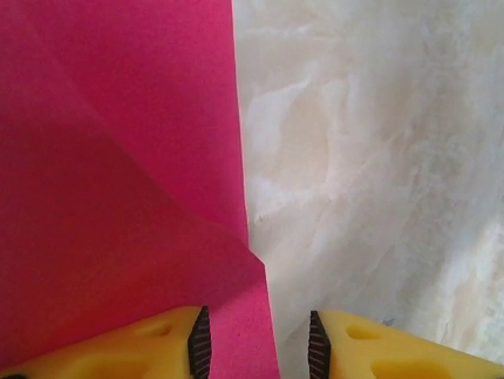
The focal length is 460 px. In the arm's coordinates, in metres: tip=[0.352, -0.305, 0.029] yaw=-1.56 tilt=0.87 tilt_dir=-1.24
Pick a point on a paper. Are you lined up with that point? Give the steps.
Paper: at (65, 171)
Spot straight below the gripper: (229, 314)
Offset right in the image ≈ -0.033 m
Offset up in the image ≈ 0.036 m
Image right, in the arm's axes = (cos(yaw), sin(yaw)) = (cos(-1.56), sin(-1.56)) = (0.011, -1.000)
Image up, in the arm's axes = (-sin(yaw), cos(yaw)) = (1.000, 0.011)
Move = offset right × image right + offset up × image up = -0.033 × (0.011, -1.000) + 0.036 × (1.000, 0.011) = (0.036, 0.033) m
Goal = tip + move = (0.352, -0.305) + (0.036, 0.033) = (0.388, -0.272) m
Distance to move = √(0.036² + 0.033²) = 0.049 m
Lined up (within 0.02 m)? 0.049 ≥ 0.02, so no
